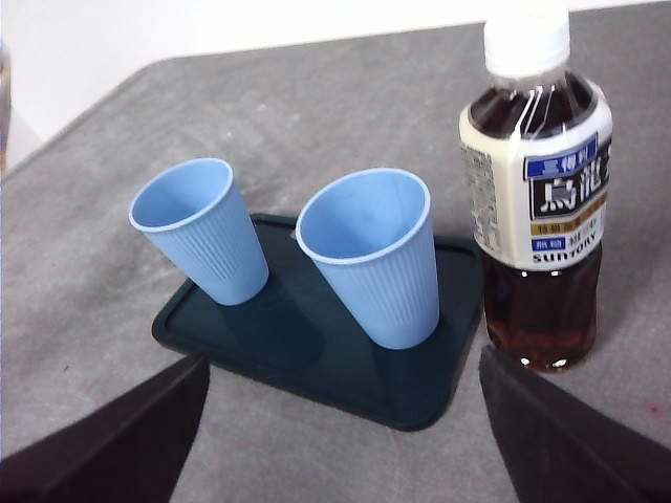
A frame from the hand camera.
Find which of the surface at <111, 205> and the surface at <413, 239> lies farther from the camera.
The surface at <111, 205> is further.
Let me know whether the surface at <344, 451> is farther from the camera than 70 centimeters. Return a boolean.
False
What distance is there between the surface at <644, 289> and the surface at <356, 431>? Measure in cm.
Roughly 20.9 centimeters in a straight line.
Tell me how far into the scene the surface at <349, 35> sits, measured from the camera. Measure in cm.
I'd say 73.9 centimeters.
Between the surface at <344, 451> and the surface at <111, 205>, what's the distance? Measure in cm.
roughly 45.5 centimeters
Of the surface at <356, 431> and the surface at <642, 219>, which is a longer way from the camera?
Farther: the surface at <642, 219>
